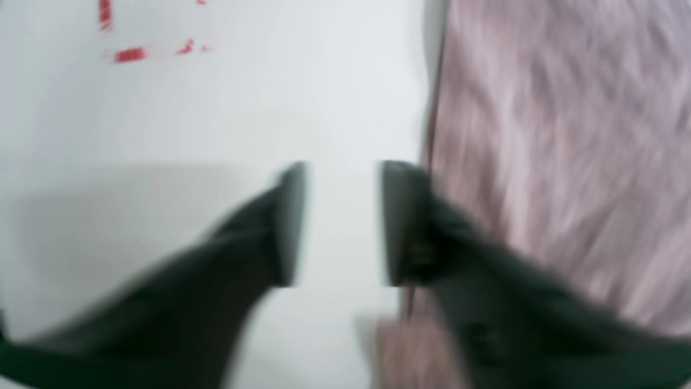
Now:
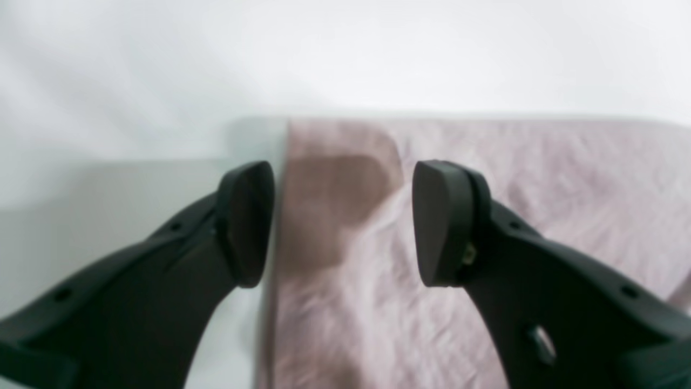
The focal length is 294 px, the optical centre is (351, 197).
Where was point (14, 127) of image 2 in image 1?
[305, 16]
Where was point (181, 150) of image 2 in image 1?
[385, 23]
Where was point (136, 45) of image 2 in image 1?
out of view
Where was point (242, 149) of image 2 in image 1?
[421, 20]
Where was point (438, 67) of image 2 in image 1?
out of view
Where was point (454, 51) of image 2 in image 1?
out of view
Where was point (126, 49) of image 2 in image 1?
out of view
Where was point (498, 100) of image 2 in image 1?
out of view
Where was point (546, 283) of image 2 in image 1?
on the gripper
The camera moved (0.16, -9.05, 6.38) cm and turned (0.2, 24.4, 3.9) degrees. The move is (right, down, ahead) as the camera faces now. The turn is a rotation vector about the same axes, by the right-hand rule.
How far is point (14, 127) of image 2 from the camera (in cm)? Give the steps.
Match in image 1: (305, 16)
Lens distortion: too large to triangulate
Estimated depth ≈ 9.9 cm
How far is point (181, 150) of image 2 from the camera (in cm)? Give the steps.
Match in image 1: (385, 23)
Lens distortion: small
With the camera's turn undone = (385, 23) rotated by (-0.2, -24.4, -3.9) degrees = (244, 18)
Disparity in y = 18 − 150 = -132 px
Pixels from centre = 18 − 197 = -179 px
Depth = (focal length × move down − pixels from centre × move ahead) ÷ disparity = (294 × (-9.05) − (-179) × 6.38) ÷ (-132) = (-2660.7 − (-1142.02)) ÷ (-132) = -1518.68 ÷ (-132) = 11.5 cm
